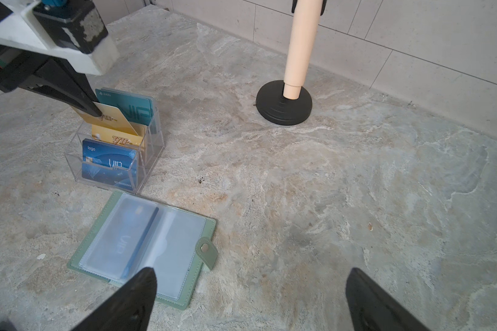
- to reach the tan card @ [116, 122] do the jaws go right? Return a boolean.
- False
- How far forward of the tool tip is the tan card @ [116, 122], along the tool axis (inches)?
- About 8.9 in
